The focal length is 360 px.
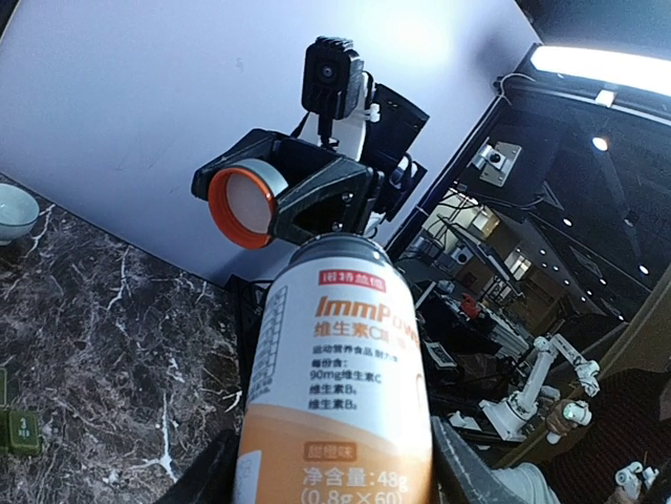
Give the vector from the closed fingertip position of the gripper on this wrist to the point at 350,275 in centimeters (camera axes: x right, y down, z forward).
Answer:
(0.4, -4.8, 1.2)

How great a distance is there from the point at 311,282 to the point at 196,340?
19.22 inches

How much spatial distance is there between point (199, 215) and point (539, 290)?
17.836ft

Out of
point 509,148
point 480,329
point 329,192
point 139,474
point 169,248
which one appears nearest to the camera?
point 139,474

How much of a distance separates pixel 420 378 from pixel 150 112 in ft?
2.236

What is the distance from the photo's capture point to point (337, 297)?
0.320 ft

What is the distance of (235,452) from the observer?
79 millimetres

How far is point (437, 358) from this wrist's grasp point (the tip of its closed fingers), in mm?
3268

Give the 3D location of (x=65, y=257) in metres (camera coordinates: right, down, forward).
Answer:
(-0.408, 0.007, 0.461)

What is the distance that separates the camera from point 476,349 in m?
3.569

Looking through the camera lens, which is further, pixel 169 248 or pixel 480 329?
pixel 480 329

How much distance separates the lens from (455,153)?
31.00 inches

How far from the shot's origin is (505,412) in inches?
35.19

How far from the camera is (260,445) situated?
0.230ft

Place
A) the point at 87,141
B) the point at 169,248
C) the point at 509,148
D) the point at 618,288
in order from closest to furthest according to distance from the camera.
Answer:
the point at 87,141 < the point at 169,248 < the point at 509,148 < the point at 618,288

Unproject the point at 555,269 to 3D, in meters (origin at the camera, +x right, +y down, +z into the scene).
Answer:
(3.668, 0.253, 4.986)

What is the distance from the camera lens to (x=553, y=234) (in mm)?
5024

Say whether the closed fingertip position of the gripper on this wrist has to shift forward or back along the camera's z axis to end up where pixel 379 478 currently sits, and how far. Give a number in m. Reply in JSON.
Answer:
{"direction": "back", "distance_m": 0.031}

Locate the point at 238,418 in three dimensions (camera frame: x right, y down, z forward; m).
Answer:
(-0.121, 0.225, 0.448)

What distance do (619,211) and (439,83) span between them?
4.379m

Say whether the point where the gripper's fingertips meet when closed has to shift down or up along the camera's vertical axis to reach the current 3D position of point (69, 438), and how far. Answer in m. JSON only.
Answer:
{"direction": "down", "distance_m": 0.130}

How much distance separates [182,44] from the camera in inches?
21.56

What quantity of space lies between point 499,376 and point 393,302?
413.5cm

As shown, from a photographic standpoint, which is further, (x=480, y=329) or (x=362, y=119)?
(x=480, y=329)

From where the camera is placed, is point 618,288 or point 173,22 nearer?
point 173,22

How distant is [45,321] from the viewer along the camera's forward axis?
0.349 m

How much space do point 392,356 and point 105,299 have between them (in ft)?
1.674
